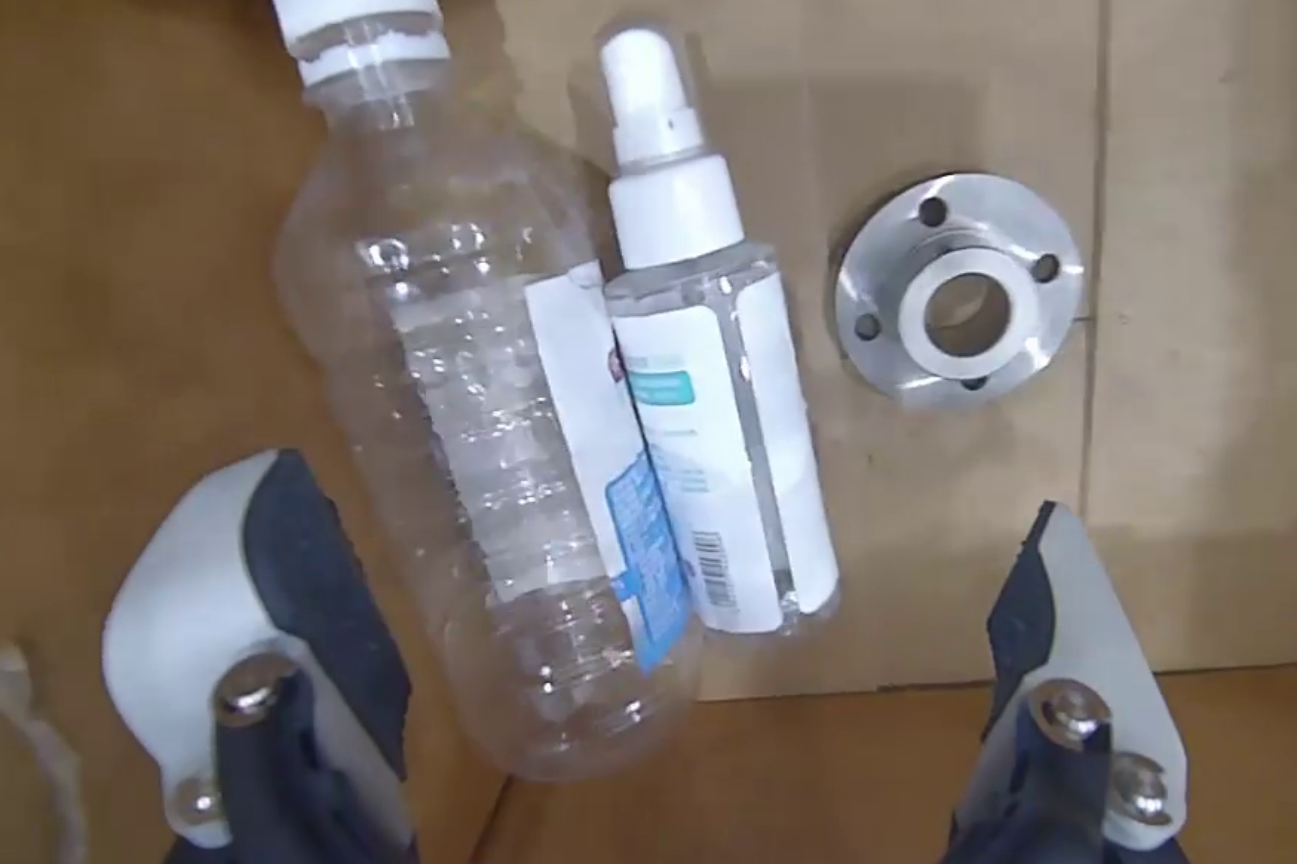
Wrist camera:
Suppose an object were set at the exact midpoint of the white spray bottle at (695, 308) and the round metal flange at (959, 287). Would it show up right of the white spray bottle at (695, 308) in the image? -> Yes
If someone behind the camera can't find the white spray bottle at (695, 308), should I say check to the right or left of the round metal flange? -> Left
